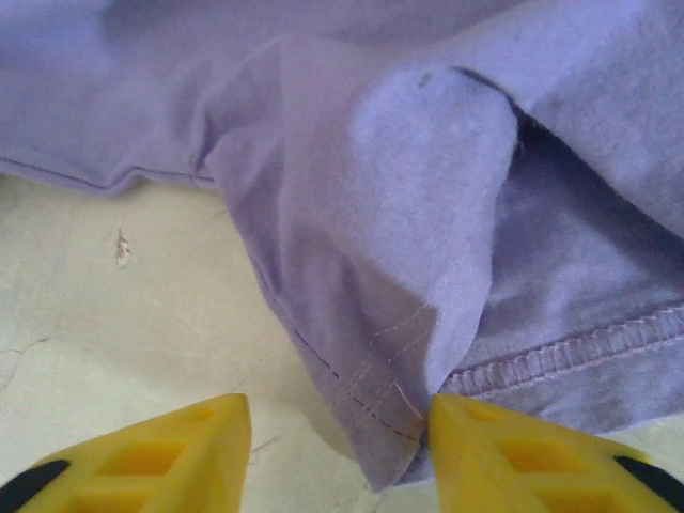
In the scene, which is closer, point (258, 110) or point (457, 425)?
point (457, 425)

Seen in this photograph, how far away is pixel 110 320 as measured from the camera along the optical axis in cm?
12.6

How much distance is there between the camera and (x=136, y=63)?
0.12 meters

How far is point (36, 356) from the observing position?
0.13m

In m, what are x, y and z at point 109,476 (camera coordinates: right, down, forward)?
(-0.033, 0.032, 0.061)

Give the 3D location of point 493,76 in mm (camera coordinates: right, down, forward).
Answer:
(31, -35, 81)

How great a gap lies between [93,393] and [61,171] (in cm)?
6.9

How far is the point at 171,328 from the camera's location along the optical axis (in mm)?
121

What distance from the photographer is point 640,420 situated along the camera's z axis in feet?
0.29

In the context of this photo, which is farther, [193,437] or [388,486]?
[388,486]

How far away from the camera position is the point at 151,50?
0.12 meters

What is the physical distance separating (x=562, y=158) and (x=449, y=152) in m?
0.03

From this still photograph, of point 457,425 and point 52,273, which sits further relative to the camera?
point 52,273

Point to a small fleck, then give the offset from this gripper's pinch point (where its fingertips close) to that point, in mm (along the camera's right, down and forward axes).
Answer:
[124,248], offset (-65, -38, 35)

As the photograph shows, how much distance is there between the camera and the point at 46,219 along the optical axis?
0.14 metres

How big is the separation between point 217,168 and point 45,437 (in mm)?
101

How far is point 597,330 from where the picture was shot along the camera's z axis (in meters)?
0.09
